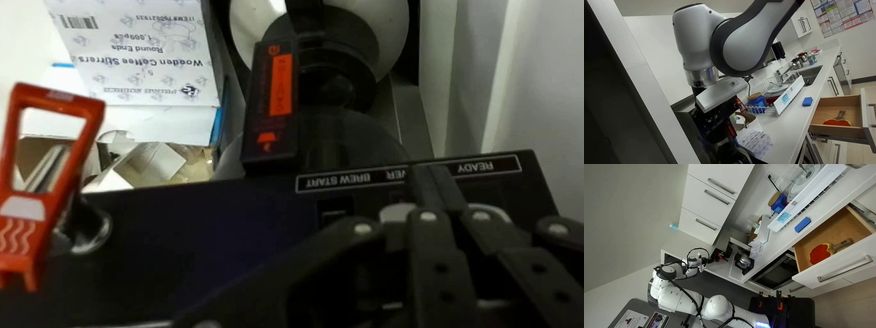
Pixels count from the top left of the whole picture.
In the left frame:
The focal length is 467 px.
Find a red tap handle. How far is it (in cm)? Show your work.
Location: (26, 227)
Endpoints: (21, 283), (60, 92)
Size in pixels = √((60 - 21)² + (283 - 92)²) = 195 px
Real size ≈ 6.3 cm
Distance = focal length × real size / size in pixels = 467 × 6.3 / 195 = 15.1 cm
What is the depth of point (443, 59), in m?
0.587
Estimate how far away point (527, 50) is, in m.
0.361
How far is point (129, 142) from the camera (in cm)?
62.1
